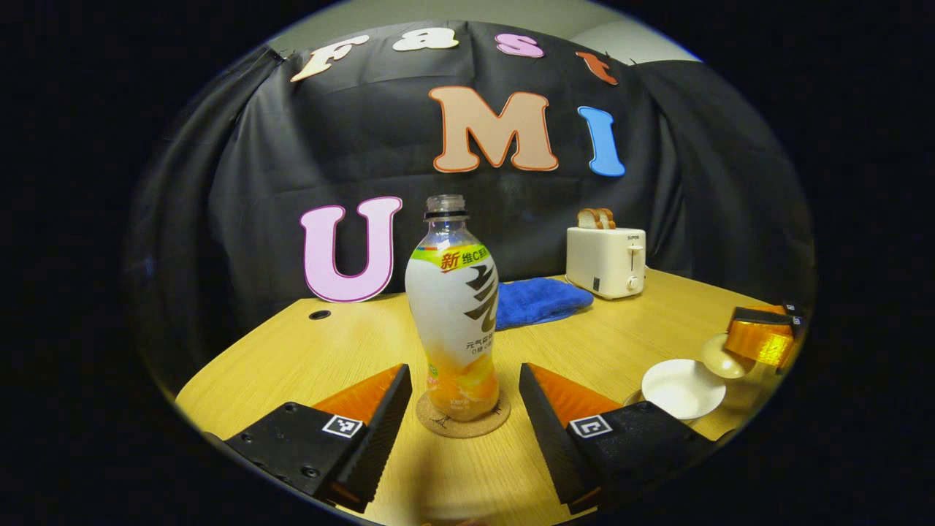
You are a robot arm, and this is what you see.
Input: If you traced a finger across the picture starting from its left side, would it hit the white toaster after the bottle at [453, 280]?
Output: Yes.
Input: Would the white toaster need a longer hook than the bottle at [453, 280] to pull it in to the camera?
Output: Yes.
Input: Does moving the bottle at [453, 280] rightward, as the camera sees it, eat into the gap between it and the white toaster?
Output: Yes.
